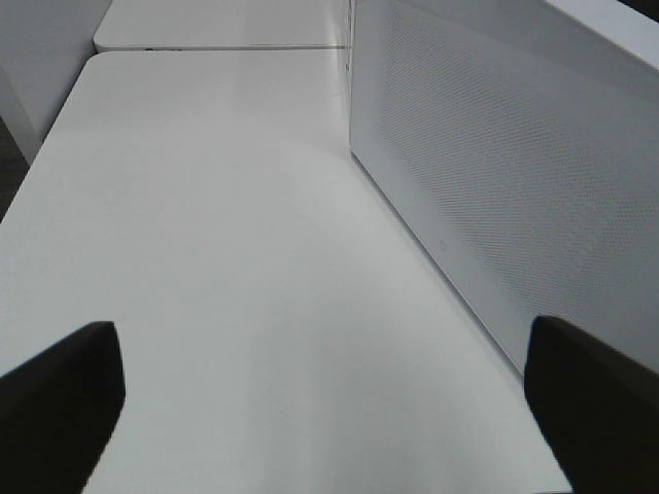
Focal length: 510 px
Please tell me the depth of the surface at (65, 136) as seen from the camera. Measure in cm. Just the number. Answer: 57.2
Pick the farther one: the surface at (169, 100) or the surface at (536, 446). Answer: surface at (169, 100)
how far away is the surface at (467, 444) from the surface at (536, 446)
Measure in cm. Just the number. Answer: 4.5
Can you see whether the surface at (467, 444) or the surface at (137, 153) is farther from the camera? Answer: surface at (137, 153)
The surface at (493, 391) — depth? Measure in cm. Just the number. Answer: 36.0
How far off is the surface at (475, 90) from whoever took this picture? Measure in cm. Just the number. Answer: 31.9
